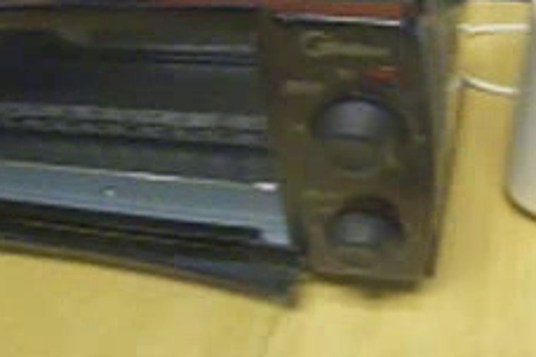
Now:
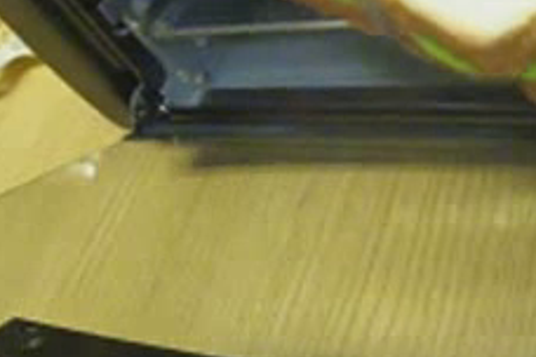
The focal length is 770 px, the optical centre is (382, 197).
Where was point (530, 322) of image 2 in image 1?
out of view
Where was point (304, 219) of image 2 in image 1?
out of view
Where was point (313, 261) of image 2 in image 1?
out of view
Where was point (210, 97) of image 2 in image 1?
out of view
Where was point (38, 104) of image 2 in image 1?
out of view
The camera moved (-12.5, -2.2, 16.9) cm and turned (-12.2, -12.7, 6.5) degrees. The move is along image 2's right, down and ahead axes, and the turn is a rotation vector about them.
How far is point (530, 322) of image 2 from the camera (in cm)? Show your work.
Match in image 1: out of view, so can't triangulate
Estimated depth ≈ 25.7 cm
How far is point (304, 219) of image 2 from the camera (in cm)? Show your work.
Match in image 1: out of view, so can't triangulate
Estimated depth ≈ 31.4 cm
